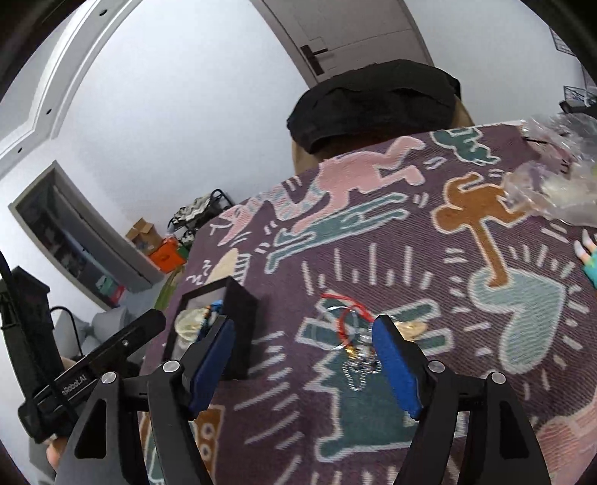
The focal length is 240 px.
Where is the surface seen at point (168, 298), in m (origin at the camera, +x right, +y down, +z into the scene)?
(-1.332, 0.545, 2.082)

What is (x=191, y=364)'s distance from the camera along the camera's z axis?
7.4cm

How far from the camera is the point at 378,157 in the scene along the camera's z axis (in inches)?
15.05

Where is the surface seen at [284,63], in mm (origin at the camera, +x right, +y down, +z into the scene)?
(-93, -1171, 1209)

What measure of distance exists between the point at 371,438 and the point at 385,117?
0.620m

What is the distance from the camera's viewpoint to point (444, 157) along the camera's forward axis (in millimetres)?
321

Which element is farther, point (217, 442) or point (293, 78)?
point (293, 78)

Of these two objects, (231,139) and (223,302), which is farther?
(231,139)

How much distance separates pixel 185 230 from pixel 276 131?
1.236 meters

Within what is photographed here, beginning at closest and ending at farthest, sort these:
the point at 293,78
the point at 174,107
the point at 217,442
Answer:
the point at 217,442
the point at 293,78
the point at 174,107

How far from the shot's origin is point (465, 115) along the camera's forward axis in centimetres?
41.1

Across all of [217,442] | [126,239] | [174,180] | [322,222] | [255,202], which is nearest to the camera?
[217,442]

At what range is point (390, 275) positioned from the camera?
0.239 metres

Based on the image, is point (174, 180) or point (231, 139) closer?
point (231, 139)

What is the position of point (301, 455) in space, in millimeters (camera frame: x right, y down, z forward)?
(1, 186, 143)

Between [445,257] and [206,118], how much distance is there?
70.33 inches

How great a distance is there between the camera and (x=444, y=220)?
248 mm

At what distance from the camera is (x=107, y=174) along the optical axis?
1.766 metres

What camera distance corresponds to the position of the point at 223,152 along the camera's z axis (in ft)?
5.484

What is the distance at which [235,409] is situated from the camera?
0.679 feet

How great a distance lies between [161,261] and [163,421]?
2793mm

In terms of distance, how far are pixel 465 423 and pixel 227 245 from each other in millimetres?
483

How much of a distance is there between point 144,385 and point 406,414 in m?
0.181
